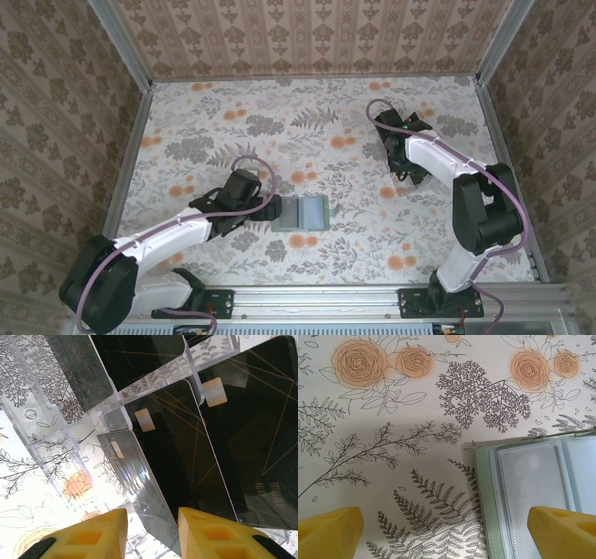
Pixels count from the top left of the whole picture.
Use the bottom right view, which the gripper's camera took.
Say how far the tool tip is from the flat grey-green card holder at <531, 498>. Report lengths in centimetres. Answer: 7.8
